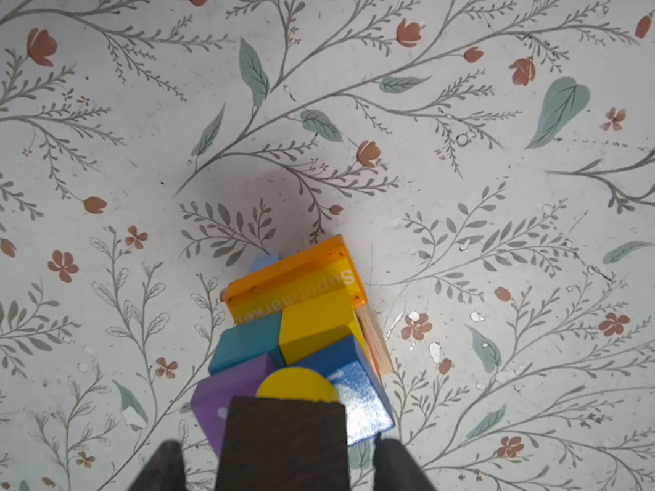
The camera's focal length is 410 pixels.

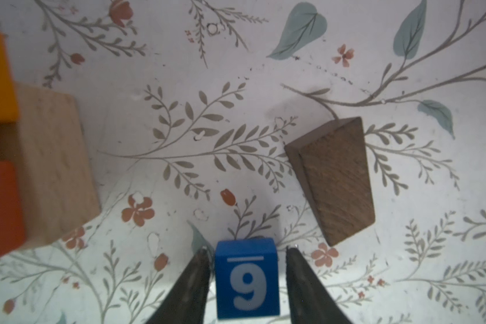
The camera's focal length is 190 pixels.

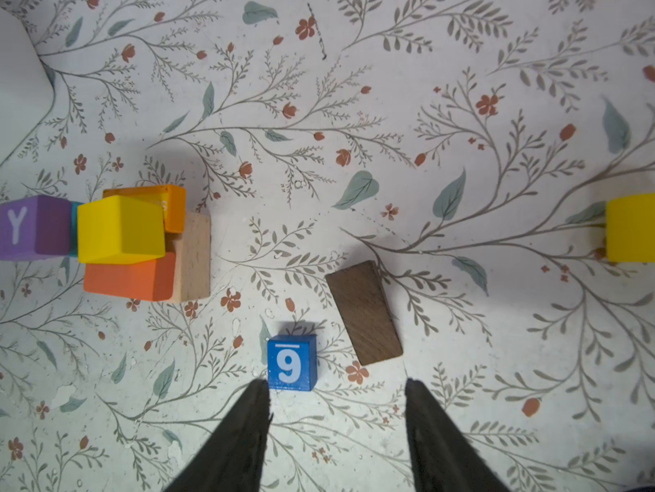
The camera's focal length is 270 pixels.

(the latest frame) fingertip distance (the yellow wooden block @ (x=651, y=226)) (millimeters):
165
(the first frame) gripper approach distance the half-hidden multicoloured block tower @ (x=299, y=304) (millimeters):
85
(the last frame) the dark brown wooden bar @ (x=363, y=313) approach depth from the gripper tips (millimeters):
71
